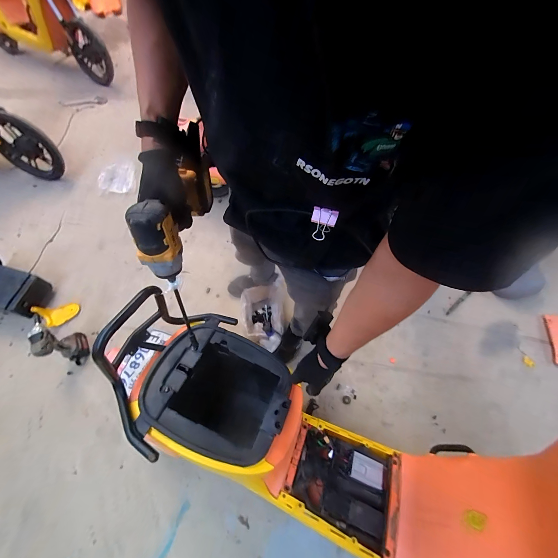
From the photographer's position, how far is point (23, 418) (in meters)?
1.081

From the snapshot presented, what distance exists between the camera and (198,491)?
956 millimetres

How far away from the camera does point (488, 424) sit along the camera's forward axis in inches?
42.20

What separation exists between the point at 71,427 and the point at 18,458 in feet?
0.671

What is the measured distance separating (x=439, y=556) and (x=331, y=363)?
589mm

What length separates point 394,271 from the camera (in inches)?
11.61

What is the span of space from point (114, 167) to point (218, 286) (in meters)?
1.052

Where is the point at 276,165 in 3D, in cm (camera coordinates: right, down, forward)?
(-0.3, -13.9, 31.5)

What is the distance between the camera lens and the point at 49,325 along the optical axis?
121.4cm

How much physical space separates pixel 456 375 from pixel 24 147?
104.39 inches

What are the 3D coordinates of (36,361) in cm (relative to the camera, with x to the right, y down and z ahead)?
(-112.9, 38.3, 119.2)

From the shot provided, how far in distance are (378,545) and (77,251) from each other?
1770 millimetres

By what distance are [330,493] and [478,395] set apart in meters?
0.830

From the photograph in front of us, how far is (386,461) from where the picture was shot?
81.2 cm

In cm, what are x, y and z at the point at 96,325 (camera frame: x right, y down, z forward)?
(-89.6, 22.6, 125.8)

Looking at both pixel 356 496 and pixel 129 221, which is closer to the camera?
pixel 129 221

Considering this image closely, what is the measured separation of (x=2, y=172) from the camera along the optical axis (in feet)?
5.762

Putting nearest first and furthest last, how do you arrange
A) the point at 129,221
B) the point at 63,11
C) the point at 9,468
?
the point at 129,221, the point at 9,468, the point at 63,11

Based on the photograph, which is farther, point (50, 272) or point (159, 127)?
point (50, 272)

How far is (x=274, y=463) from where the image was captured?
0.521m

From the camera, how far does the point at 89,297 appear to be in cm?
131.5

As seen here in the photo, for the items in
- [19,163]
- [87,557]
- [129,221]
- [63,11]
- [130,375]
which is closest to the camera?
[129,221]

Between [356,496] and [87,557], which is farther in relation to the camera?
[87,557]
